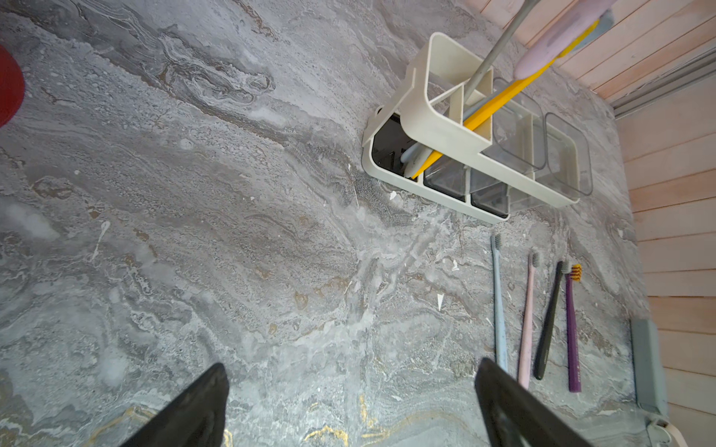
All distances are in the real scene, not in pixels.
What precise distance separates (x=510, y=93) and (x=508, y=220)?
0.753 ft

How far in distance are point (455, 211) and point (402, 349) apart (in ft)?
0.593

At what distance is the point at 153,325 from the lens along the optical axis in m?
0.192

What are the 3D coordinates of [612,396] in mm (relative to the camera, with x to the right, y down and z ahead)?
(419, 252, 401)

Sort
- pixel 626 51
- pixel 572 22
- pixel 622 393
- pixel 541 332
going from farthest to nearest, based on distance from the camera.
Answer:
1. pixel 626 51
2. pixel 622 393
3. pixel 541 332
4. pixel 572 22

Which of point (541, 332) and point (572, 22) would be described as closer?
point (572, 22)

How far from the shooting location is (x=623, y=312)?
1.512ft

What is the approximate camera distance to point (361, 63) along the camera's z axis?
0.321 metres

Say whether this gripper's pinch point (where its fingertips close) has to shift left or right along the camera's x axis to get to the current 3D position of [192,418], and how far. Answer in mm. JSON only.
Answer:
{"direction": "left", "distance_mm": 47}

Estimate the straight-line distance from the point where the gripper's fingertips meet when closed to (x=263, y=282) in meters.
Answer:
0.155

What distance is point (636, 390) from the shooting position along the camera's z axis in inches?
16.90

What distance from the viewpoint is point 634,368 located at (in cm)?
43.8

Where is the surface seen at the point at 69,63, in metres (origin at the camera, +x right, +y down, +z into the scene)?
(-0.227, -0.126, 0.202)

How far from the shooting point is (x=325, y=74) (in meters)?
0.297

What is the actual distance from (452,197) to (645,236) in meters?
0.599

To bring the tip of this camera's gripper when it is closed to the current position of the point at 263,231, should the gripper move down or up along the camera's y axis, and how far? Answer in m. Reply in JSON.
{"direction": "up", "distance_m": 0.047}

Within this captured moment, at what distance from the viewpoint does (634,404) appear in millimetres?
423

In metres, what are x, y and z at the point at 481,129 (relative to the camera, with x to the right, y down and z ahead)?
(0.116, -0.082, 0.223)

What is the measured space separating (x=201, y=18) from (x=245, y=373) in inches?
12.60

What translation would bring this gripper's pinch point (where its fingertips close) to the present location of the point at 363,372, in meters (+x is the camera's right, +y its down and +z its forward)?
(0.011, 0.083, 0.153)

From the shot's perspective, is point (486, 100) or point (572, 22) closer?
point (572, 22)

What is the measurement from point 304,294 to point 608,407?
1.695 feet

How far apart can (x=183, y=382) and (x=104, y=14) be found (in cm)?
29.9

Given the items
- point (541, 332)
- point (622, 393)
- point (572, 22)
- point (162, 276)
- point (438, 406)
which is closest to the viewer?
point (572, 22)

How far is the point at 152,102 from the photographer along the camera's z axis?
0.220 metres

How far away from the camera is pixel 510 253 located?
36.7cm

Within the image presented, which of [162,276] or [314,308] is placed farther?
[314,308]
